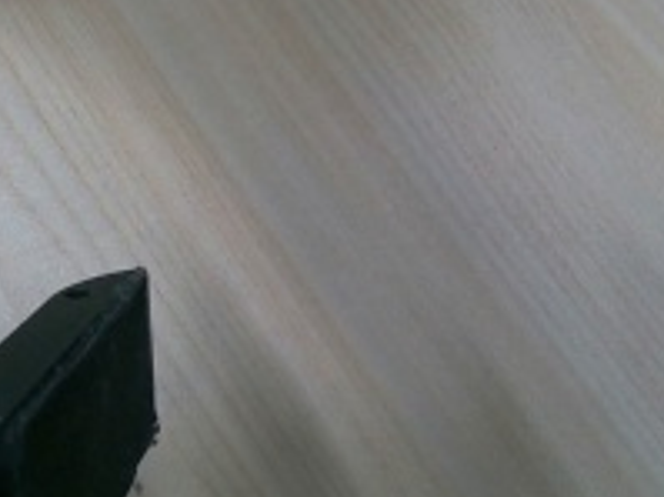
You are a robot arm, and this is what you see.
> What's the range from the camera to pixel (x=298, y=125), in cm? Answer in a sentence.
Relative to the camera, pixel (x=298, y=125) sits at a depth of 14.0 cm.
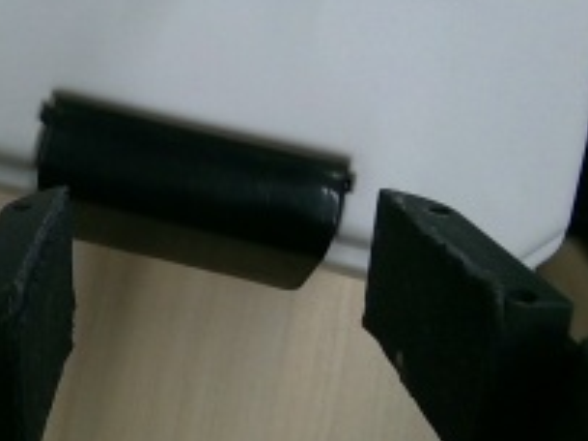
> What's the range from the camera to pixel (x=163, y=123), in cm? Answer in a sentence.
Relative to the camera, pixel (x=163, y=123) sits at a depth of 13.7 cm.
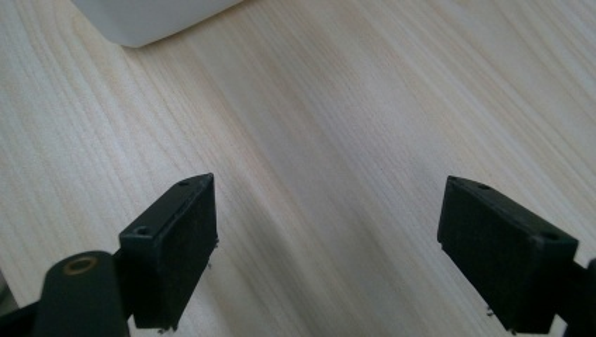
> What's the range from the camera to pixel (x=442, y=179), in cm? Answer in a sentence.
Relative to the camera, pixel (x=442, y=179) sits at a depth of 13.5 cm.
